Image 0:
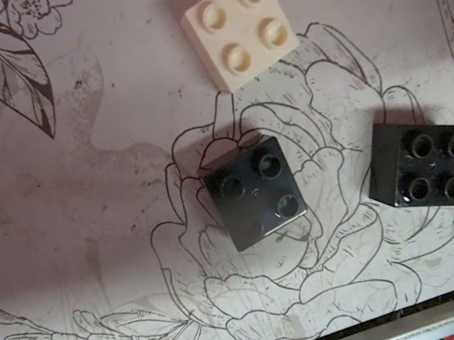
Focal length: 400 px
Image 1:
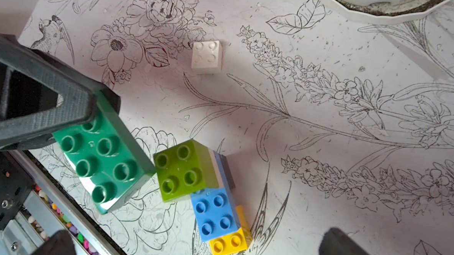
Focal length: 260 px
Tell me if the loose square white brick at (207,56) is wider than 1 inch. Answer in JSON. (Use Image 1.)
{"value": true}
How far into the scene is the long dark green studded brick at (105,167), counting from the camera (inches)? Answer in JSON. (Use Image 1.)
{"value_in": 5.4}
